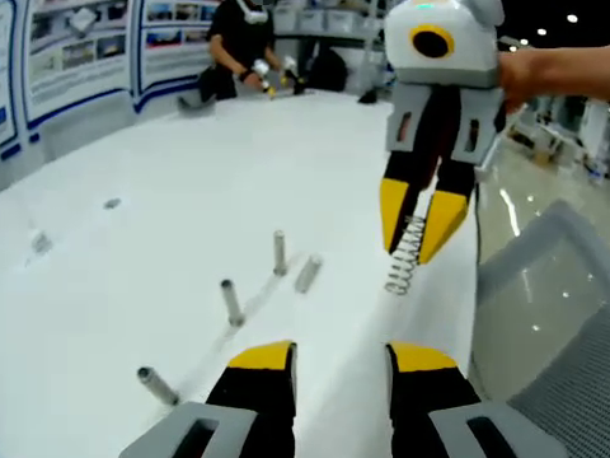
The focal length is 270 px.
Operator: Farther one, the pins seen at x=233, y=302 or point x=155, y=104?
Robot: point x=155, y=104
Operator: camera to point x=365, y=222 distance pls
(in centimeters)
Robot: 41.2 centimeters
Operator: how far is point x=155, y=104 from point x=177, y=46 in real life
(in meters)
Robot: 0.552 meters
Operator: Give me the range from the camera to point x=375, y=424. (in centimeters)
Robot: 17.4 centimeters
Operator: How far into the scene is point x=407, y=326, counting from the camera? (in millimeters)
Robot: 257 millimeters
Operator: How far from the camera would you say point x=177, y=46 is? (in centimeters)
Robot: 176.9 centimeters
